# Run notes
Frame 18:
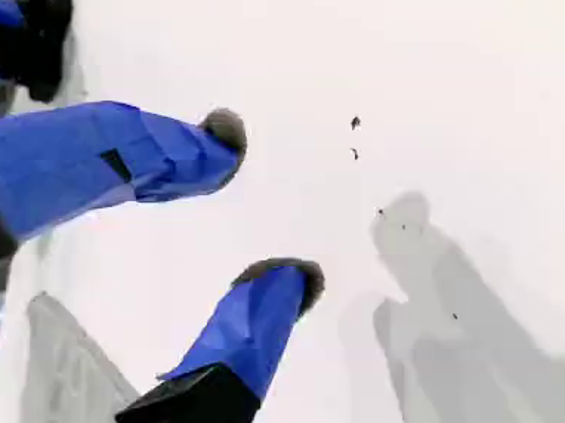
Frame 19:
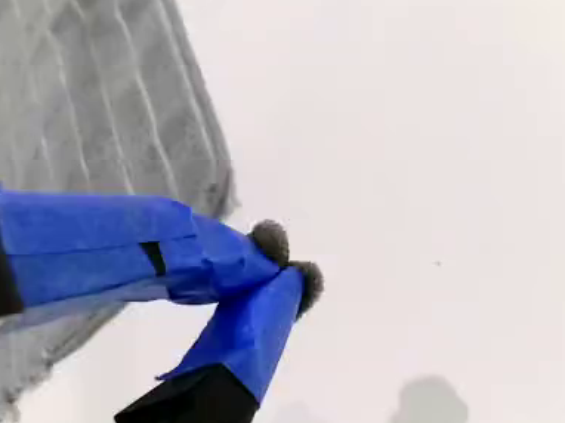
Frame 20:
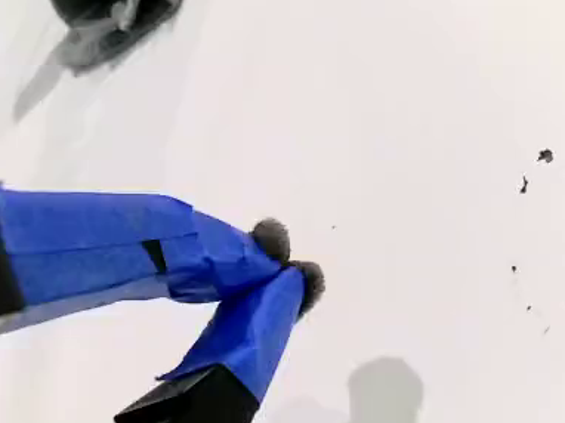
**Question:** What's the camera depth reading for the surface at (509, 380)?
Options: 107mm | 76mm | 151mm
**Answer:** 151mm

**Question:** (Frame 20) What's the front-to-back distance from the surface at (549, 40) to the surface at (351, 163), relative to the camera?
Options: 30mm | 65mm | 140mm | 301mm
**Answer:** 30mm

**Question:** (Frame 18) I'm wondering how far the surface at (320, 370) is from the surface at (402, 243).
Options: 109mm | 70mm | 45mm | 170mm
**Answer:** 45mm

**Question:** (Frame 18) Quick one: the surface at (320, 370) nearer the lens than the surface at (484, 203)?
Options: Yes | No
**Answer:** No

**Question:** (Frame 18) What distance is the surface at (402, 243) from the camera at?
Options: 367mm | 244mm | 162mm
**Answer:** 162mm

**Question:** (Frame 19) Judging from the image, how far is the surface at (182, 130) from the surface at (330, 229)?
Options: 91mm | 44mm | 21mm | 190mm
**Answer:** 91mm

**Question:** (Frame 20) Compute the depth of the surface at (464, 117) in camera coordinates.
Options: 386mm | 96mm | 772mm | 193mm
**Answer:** 193mm

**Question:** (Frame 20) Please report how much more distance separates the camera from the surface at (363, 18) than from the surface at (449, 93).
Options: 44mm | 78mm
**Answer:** 44mm

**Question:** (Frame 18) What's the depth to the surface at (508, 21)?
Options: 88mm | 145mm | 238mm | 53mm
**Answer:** 145mm

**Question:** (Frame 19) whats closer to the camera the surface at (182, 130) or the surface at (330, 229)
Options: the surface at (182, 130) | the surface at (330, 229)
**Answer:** the surface at (330, 229)

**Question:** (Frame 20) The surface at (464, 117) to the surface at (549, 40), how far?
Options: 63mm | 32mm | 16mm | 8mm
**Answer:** 32mm

